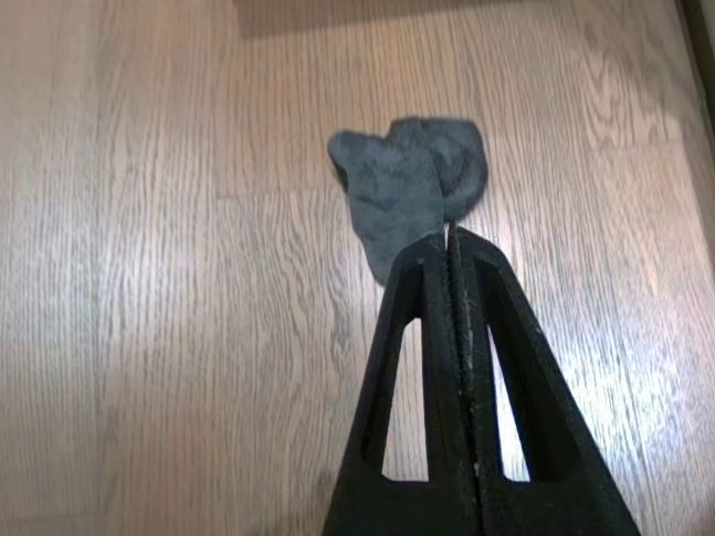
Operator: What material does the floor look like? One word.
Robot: Wood
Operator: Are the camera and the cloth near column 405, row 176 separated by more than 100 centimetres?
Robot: no
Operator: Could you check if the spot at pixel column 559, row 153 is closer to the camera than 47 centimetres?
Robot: no
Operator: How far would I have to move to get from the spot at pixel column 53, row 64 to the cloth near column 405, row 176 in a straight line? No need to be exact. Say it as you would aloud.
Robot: forty-three centimetres
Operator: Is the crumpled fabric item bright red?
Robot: No, the crumpled fabric item is dark grey.
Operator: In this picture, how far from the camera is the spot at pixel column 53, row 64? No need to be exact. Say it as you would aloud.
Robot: eighty centimetres
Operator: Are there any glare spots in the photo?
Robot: Yes, light reflects off the shiny surface in bright patches on the left and right.
